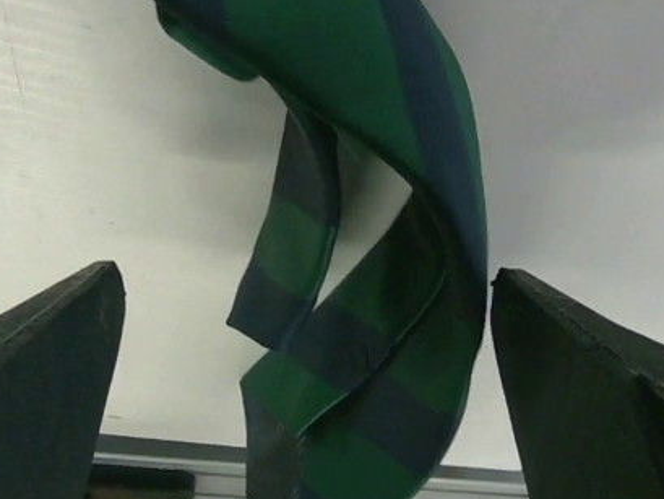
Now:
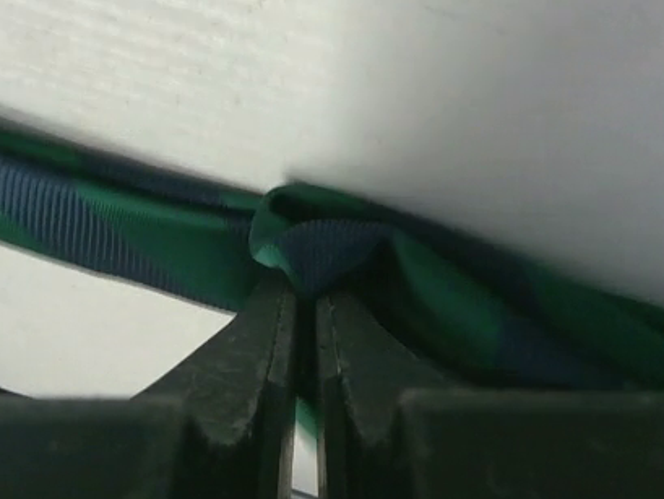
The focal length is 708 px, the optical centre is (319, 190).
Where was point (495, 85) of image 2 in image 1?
out of view
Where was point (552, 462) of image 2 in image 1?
on the gripper
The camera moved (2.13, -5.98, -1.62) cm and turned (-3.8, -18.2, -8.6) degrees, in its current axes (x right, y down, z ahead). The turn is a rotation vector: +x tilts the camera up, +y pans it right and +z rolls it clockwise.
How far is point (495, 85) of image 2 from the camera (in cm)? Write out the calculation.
Match in image 1: out of view, so can't triangulate
Depth ≈ 10.0 cm
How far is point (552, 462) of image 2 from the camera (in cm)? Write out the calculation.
Match in image 1: it moves with the camera, so can't triangulate
Depth ≈ 3.2 cm
